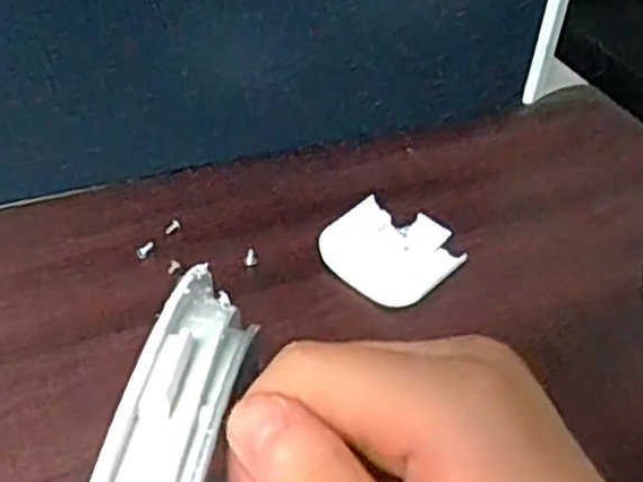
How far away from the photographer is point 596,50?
0.763 metres

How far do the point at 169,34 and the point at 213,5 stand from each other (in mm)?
38

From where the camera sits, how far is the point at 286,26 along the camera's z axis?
0.598m

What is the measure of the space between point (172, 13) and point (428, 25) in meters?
0.194

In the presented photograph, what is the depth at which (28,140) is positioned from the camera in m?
0.537

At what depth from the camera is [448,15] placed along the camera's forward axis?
634 mm

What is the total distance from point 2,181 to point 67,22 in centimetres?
11.1

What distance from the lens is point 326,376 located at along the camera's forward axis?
18.1 centimetres

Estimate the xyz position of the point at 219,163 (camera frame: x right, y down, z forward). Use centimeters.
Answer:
(-7.3, -5.5, 59.2)

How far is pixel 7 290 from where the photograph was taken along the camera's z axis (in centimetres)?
46.9

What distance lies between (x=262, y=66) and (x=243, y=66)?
0.014m

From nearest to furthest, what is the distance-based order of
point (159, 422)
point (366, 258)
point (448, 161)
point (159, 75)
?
point (159, 422)
point (366, 258)
point (159, 75)
point (448, 161)

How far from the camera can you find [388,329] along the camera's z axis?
48.4cm

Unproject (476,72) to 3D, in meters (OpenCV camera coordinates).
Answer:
(0.123, -0.134, 0.656)

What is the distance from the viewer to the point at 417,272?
50.1 cm

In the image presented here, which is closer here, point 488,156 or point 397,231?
point 397,231

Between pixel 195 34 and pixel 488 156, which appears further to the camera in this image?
pixel 488 156

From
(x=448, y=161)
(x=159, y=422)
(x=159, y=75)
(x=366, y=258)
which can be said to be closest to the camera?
(x=159, y=422)

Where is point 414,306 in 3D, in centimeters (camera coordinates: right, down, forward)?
(5.5, 3.8, 48.6)

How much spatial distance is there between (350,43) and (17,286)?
29.9 cm

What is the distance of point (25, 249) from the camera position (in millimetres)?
496

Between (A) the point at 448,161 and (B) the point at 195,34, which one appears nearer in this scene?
(B) the point at 195,34

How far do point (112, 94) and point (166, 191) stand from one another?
75mm
